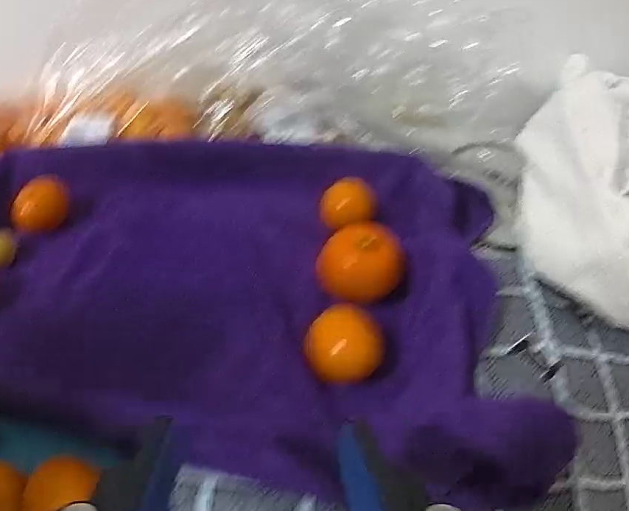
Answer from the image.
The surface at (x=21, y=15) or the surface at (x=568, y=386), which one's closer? It's the surface at (x=568, y=386).
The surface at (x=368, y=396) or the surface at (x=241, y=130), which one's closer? It's the surface at (x=368, y=396).
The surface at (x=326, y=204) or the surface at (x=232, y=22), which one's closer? It's the surface at (x=326, y=204).
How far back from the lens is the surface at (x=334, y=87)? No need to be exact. It's 347mm away.
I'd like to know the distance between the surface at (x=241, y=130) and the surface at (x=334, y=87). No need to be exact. My estimate is 85mm.
